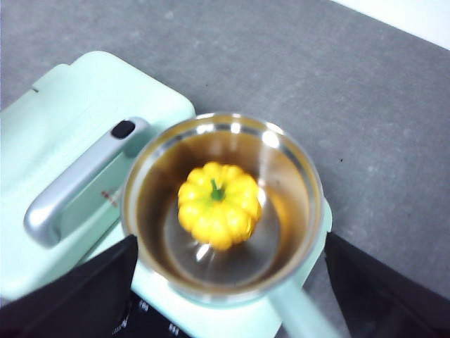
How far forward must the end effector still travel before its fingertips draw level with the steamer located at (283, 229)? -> approx. 15.0 cm
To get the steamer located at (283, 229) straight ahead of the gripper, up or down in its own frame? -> down
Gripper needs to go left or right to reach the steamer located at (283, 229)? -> right
